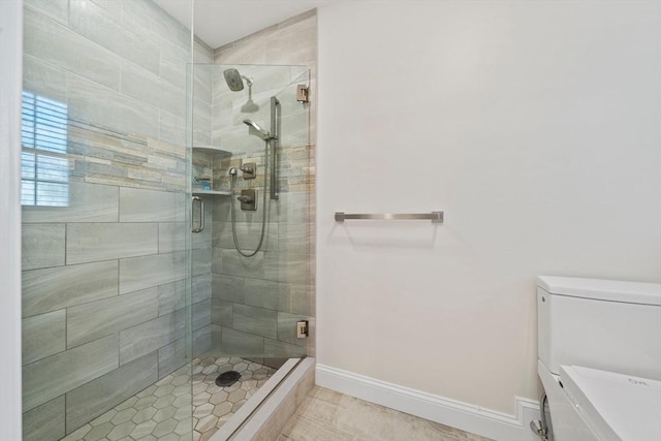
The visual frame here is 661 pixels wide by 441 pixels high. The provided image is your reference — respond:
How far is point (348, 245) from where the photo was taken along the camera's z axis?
4.36ft

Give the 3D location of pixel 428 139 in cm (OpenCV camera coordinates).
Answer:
(47, -39, 115)

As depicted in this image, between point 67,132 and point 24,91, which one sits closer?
point 24,91

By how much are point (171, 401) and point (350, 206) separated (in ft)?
4.10

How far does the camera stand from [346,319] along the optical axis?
133cm

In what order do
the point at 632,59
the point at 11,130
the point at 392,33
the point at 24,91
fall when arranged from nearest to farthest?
the point at 11,130
the point at 24,91
the point at 632,59
the point at 392,33

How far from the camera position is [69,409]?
3.12 feet

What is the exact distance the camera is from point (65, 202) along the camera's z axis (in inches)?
36.5

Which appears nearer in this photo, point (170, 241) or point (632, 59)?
point (632, 59)

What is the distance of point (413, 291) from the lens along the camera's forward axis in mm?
1183

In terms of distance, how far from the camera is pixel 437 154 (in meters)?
1.13

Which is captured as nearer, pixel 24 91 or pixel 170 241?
pixel 24 91

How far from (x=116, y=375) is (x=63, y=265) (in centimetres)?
58

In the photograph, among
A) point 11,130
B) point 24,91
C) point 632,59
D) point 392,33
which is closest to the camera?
point 11,130

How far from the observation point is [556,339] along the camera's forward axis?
2.79ft

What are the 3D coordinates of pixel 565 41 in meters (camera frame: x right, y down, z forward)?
(0.93, -0.71, 0.94)

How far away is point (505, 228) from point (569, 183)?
28 cm

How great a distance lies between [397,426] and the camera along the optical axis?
3.59 ft

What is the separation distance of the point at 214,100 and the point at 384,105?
3.59 feet

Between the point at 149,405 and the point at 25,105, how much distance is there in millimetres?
1232

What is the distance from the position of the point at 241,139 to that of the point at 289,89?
43 centimetres

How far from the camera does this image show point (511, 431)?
994mm

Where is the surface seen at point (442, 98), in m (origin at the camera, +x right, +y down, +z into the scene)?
(0.53, -0.58, 1.12)
